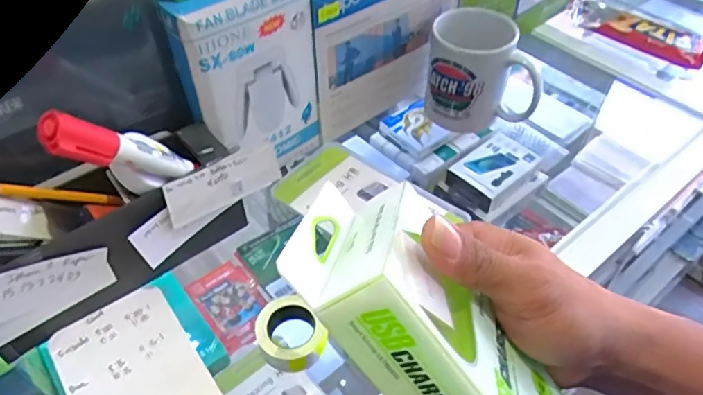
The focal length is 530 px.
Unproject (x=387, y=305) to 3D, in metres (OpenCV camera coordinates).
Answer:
(0.013, 0.038, 0.185)

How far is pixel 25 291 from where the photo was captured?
352mm

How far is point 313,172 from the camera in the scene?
50.5 centimetres

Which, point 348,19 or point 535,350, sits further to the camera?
point 348,19

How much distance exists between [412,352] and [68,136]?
235mm

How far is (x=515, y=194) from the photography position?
30.76 inches

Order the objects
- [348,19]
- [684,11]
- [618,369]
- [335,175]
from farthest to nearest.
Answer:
[684,11] → [335,175] → [348,19] → [618,369]

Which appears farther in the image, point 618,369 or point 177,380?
point 177,380

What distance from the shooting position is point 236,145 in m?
0.446

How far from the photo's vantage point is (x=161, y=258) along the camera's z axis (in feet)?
1.327

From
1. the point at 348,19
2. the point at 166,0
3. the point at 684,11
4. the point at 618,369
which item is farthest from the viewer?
the point at 684,11

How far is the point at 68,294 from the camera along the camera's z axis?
37.7 centimetres

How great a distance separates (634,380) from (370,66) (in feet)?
1.111

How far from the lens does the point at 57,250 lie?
13.75 inches

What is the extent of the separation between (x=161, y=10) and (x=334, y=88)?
0.576 ft

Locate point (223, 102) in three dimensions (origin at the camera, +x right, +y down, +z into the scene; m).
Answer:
(-0.101, -0.074, 0.414)

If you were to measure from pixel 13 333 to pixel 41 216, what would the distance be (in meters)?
0.083

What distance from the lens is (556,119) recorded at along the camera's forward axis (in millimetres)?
983

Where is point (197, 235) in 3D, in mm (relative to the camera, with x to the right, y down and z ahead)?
(-126, 32, 433)

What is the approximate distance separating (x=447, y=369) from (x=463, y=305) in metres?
0.062

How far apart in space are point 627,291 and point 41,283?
139.0 cm

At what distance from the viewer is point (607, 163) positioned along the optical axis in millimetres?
853

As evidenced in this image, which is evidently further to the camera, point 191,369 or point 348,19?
point 348,19
